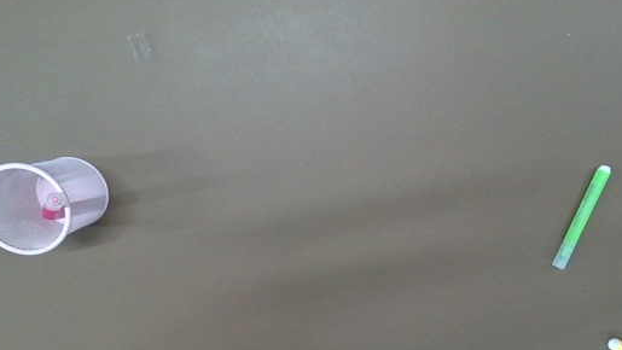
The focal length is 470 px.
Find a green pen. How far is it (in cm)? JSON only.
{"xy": [600, 178], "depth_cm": 53.5}
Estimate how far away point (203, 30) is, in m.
0.50
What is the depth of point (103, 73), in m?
0.51
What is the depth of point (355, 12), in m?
0.50
